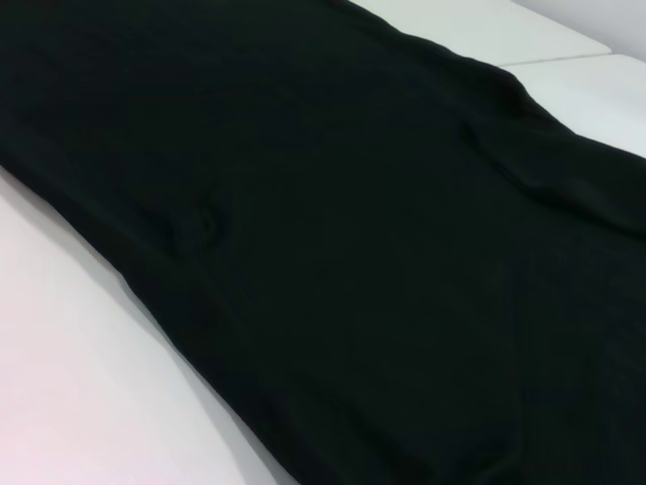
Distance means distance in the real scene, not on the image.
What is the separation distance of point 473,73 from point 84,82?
35.6 centimetres

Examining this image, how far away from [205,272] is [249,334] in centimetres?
4.5

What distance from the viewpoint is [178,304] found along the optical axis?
0.893ft

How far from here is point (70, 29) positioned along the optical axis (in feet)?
1.565

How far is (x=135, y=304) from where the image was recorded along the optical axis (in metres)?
0.271

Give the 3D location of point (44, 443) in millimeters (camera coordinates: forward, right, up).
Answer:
(210, -92, -67)

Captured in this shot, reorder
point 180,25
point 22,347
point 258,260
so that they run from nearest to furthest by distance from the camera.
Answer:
point 22,347, point 258,260, point 180,25

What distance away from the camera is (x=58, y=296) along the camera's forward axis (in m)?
0.264

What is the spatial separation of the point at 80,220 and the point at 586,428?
10.01 inches

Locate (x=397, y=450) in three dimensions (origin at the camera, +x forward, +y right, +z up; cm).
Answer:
(23.7, 3.1, -7.9)

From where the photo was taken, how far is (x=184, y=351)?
25.4 centimetres

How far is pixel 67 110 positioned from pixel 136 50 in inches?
4.59

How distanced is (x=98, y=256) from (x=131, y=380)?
0.076m

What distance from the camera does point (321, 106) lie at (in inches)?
18.70

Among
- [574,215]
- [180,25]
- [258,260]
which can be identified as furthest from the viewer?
[180,25]

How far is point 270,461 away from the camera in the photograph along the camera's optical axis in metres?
0.226

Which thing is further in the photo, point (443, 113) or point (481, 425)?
point (443, 113)

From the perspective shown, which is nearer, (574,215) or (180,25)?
(574,215)

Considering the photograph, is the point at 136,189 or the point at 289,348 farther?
the point at 136,189

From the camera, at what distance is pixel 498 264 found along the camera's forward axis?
1.171ft

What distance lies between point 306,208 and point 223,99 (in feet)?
0.457

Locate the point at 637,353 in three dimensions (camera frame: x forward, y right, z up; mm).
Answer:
(323, 167, -56)

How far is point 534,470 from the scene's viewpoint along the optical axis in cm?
24.7
